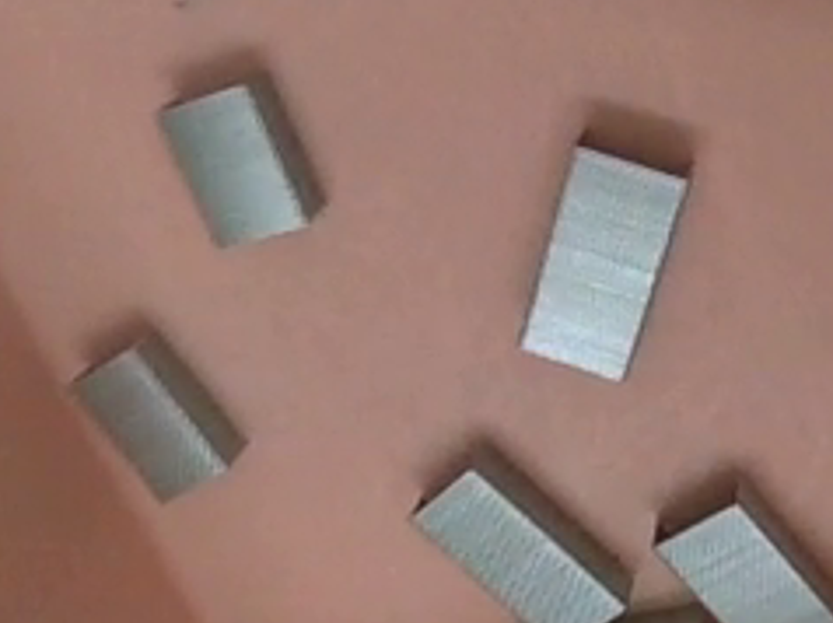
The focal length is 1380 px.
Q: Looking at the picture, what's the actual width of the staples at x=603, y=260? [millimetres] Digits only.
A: 13
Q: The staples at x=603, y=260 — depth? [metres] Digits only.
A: 0.153
